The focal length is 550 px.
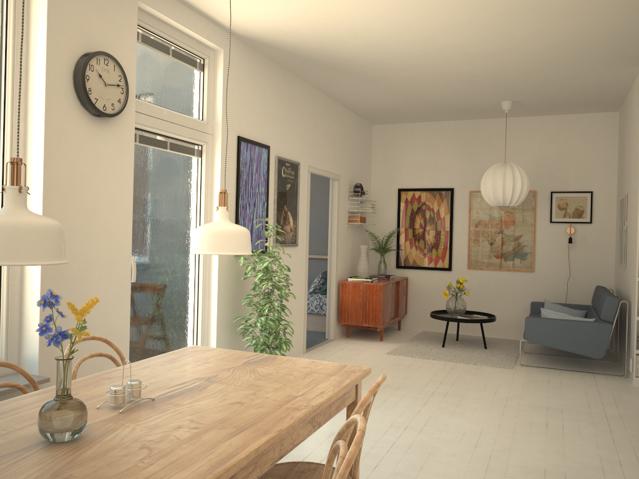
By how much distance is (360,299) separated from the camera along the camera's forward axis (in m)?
6.72

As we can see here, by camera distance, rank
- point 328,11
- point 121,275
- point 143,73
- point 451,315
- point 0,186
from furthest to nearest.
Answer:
point 451,315, point 328,11, point 143,73, point 121,275, point 0,186

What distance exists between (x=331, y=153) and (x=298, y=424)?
5.16 metres

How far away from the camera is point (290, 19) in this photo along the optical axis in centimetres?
413

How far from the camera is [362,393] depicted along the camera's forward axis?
15.0ft

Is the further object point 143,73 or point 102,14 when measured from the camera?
point 143,73

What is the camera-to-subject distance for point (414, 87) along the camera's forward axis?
594 cm

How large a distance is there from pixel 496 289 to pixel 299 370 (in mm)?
5682

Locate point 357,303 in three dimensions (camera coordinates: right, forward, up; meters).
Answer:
(0.46, 6.73, -0.83)

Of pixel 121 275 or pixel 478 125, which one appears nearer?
pixel 121 275

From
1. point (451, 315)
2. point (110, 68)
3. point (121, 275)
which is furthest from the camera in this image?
point (451, 315)

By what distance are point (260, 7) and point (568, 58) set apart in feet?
9.05

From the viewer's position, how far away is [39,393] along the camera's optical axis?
5.95 feet

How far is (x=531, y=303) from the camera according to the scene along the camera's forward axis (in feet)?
22.8

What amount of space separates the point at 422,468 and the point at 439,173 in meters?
5.13

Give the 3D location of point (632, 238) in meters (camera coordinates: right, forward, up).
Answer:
(3.02, 5.35, -0.03)

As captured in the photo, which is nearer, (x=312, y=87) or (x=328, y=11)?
(x=328, y=11)

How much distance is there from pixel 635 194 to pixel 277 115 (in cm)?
347

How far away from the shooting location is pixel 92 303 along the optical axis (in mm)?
1514

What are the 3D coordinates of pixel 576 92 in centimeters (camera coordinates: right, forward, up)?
(278, 597, 154)

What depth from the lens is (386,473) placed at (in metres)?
3.03

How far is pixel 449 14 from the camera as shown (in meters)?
3.95

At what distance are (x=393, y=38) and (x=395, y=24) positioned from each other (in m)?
0.31
